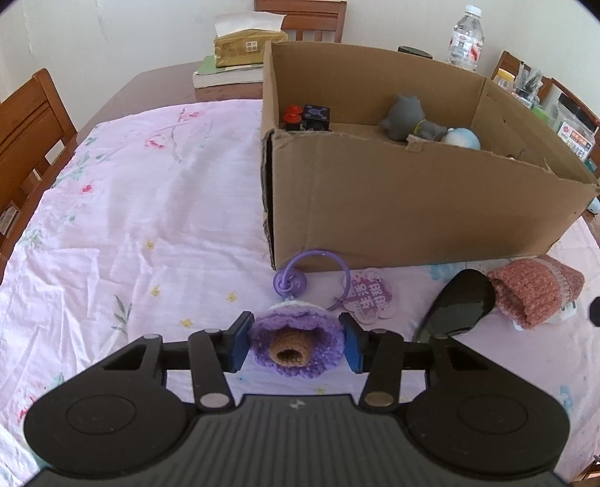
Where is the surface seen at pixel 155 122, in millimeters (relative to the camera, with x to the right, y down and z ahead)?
(-186, -170, 304)

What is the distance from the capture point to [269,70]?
0.152m

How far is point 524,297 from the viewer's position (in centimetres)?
14.0

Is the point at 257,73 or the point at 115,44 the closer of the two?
the point at 257,73

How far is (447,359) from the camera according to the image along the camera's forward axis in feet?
0.242

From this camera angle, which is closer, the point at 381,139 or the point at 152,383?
the point at 152,383

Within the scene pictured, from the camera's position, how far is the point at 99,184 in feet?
0.775

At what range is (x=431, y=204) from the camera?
137mm

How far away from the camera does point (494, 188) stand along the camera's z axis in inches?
4.96

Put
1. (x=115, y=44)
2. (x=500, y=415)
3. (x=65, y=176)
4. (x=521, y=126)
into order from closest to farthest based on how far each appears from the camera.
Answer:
(x=500, y=415) → (x=521, y=126) → (x=65, y=176) → (x=115, y=44)

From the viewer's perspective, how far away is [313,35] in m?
0.933

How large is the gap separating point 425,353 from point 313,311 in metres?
0.056

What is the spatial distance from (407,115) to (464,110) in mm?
112

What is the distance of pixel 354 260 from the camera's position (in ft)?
0.591

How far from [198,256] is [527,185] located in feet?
0.739

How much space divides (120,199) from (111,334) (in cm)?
13.6

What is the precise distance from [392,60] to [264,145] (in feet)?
0.818

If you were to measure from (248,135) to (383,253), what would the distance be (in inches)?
7.94

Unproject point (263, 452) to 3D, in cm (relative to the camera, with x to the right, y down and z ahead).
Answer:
(-0.6, 3.7, 4.2)

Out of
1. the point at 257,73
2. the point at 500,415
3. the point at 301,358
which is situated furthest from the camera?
the point at 257,73

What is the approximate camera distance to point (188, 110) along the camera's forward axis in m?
0.321

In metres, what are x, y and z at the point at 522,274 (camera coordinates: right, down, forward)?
(0.158, 0.016, 0.149)

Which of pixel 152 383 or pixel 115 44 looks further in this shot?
pixel 115 44
